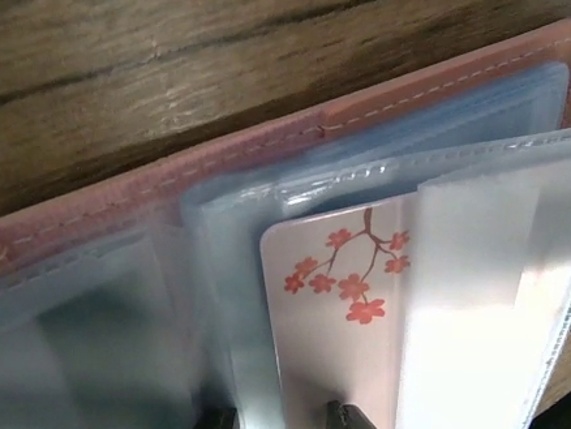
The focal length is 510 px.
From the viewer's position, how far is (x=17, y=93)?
0.173ft

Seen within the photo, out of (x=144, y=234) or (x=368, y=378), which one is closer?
(x=144, y=234)

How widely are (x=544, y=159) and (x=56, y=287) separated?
6.9 centimetres

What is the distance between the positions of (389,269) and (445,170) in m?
0.017

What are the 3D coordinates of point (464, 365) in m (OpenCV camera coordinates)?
(0.035, 0.030, 0.099)

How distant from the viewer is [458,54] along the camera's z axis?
3.26 inches

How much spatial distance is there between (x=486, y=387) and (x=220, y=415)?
5.9 centimetres

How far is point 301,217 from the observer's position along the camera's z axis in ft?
0.229

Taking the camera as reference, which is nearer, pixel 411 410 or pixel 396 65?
pixel 396 65

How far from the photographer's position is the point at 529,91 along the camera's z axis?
0.083 meters

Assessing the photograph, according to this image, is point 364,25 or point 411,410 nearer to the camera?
point 364,25

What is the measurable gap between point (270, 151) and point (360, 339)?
3.6cm

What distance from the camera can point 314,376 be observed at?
86 millimetres

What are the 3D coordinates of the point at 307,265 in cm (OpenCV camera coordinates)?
(0.3, 0.7, 7.2)

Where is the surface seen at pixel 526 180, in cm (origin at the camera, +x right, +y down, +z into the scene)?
(3.6, -0.5, 7.7)

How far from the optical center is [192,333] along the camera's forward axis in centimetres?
7.3

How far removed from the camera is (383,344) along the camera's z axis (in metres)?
0.087

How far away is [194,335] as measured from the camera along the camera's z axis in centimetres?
7.4

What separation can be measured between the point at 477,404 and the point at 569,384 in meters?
0.123

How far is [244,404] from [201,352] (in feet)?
0.053

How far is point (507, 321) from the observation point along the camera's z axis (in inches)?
3.74
